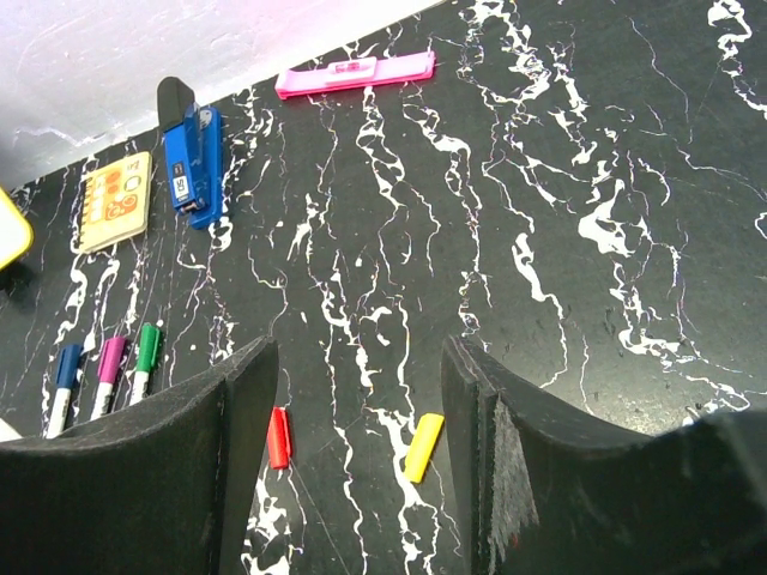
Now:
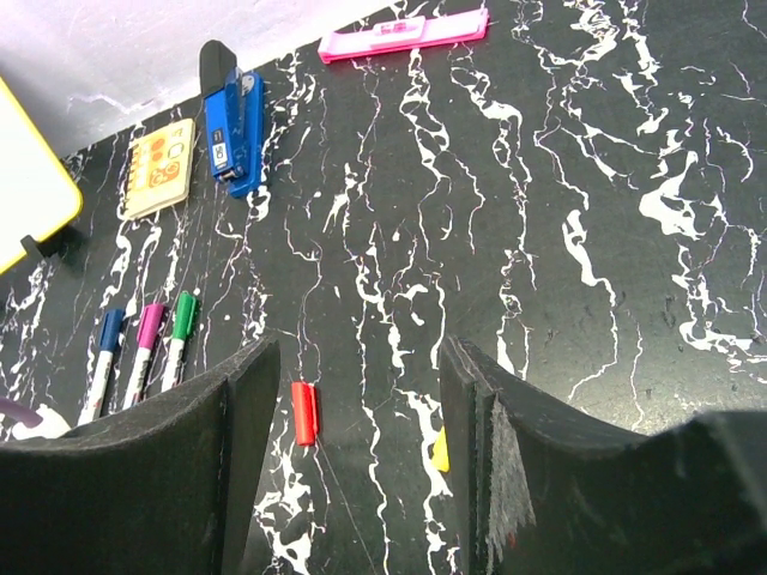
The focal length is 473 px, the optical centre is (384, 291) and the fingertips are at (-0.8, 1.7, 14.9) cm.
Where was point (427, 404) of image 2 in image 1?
[396, 419]
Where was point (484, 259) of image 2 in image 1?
[443, 281]
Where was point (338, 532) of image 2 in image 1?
[316, 552]
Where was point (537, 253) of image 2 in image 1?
[491, 273]
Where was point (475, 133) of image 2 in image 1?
[428, 165]
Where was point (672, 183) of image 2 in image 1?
[605, 208]
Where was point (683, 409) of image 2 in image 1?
[626, 408]
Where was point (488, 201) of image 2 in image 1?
[443, 227]
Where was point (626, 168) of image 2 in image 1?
[564, 195]
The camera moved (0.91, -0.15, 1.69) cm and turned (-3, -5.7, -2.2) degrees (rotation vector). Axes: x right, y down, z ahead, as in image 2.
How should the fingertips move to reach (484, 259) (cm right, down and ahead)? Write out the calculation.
In image 1: (443, 281)
Lens distortion: small
With the camera's turn undone = (443, 281) rotated by (3, 5.7, 2.2) degrees = (493, 259)
Disparity in x = 493 − 484 = 9 px, too small to triangulate
Estimated depth ≈ 31.0 cm
Right of the camera = (x − centre x) × depth / focal length = (484 − 384) × 31.0 / 473 = 6.6 cm
Down from the camera = (y − centre y) × depth / focal length = (259 − 291) × 31.0 / 473 = -2.1 cm
From the fingertips = (right, down, depth) − fingertips = (6.6, -2.1, 31.0) − (-0.8, 1.7, 14.9) = (7.4, -3.8, 16.1) cm
Between the fingers? no
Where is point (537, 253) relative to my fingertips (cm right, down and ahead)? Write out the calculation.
In image 1: (491, 273)
Lens distortion: small
With the camera's turn undone = (491, 273) rotated by (3, 5.7, 2.2) degrees = (543, 252)
Disparity in x = 543 − 537 = 6 px, too small to triangulate
Estimated depth ≈ 29.7 cm
Right of the camera = (x − centre x) × depth / focal length = (537 − 384) × 29.7 / 473 = 9.6 cm
Down from the camera = (y − centre y) × depth / focal length = (253 − 291) × 29.7 / 473 = -2.4 cm
From the fingertips = (right, down, depth) − fingertips = (9.6, -2.4, 29.7) − (-0.8, 1.7, 14.9) = (10.4, -4.1, 14.8) cm
Between the fingers? no
